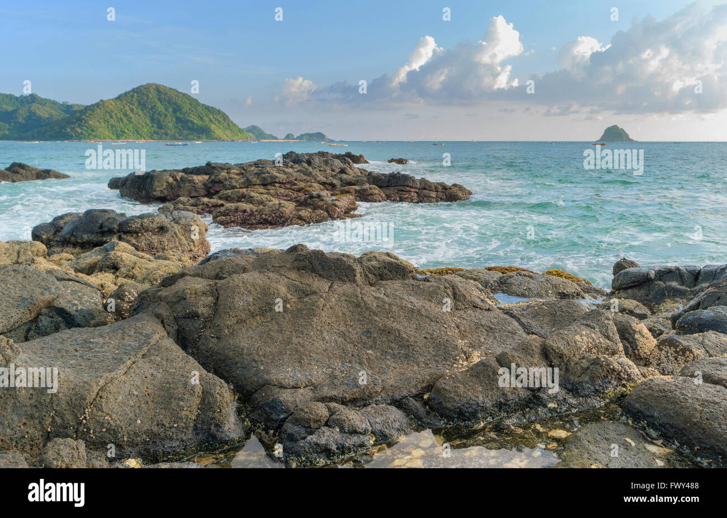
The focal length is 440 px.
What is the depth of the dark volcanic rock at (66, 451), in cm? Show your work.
Edge pixels: (41, 456), (86, 456)
Actual span ≈ 39.7 cm
Span in pixels = 86 − 41 = 45 px
Distance from the camera = focal length × actual span ÷ span in pixels = 440 × 39.7 ÷ 45 = 388.2 cm
